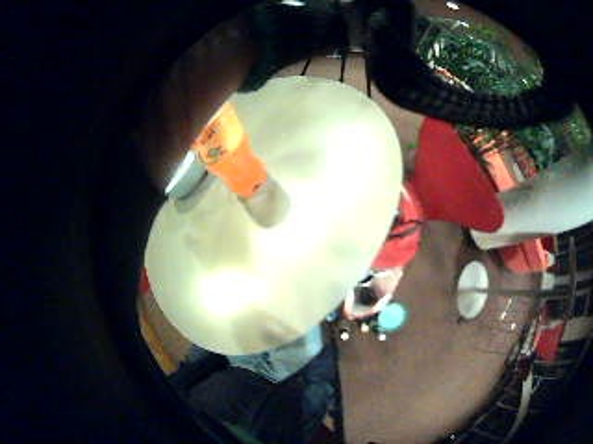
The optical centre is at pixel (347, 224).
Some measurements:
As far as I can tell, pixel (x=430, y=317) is 31 in from the camera.
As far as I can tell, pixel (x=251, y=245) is 8 in from the camera.
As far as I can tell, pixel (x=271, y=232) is 8 in from the camera.
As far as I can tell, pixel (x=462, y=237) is 35 in from the camera.
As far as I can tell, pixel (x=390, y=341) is 31 in from the camera.
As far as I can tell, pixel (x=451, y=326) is 30 in from the camera.
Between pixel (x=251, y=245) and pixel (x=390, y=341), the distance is 41 in.
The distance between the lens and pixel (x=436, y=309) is 31 in.
